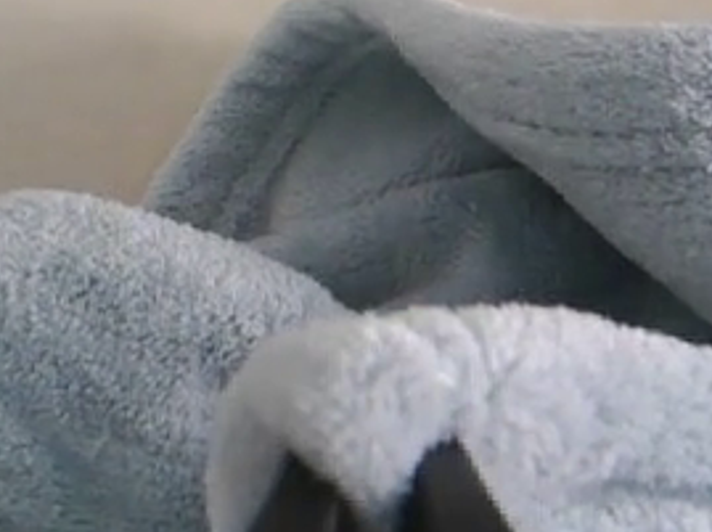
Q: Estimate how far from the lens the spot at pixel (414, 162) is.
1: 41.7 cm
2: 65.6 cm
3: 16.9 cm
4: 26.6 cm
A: 4
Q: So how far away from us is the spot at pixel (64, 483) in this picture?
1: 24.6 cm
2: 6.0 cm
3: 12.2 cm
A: 1
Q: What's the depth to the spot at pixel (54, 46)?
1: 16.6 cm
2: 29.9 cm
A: 2
